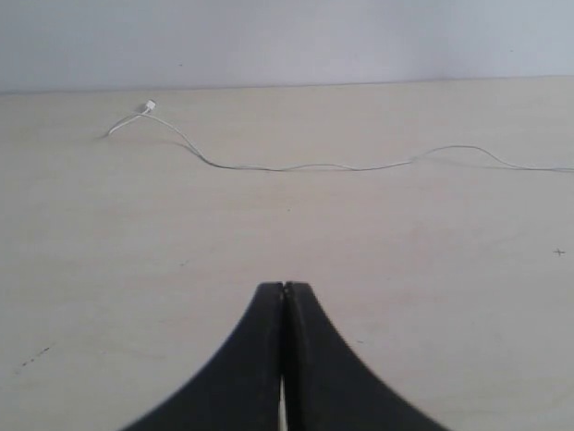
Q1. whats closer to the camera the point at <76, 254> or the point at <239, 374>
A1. point at <239, 374>

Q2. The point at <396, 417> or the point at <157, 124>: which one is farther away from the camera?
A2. point at <157, 124>

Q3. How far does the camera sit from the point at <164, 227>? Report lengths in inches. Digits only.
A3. 16

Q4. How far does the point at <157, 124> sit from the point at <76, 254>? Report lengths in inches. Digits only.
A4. 9

